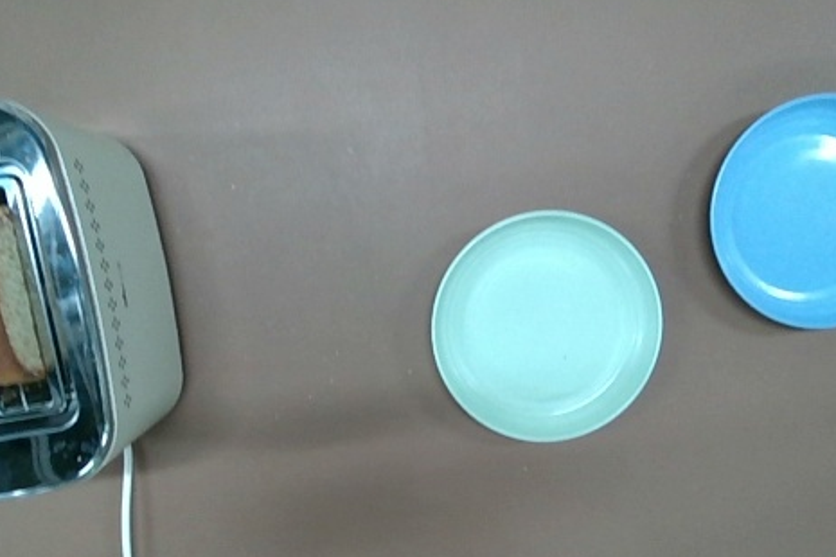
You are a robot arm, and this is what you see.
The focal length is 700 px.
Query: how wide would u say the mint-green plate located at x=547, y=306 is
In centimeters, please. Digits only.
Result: 20.1
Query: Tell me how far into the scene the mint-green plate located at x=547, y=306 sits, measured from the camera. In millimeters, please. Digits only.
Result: 613
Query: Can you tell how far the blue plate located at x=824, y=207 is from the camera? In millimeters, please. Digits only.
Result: 608
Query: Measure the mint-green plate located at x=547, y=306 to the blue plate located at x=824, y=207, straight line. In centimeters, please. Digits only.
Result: 25.9
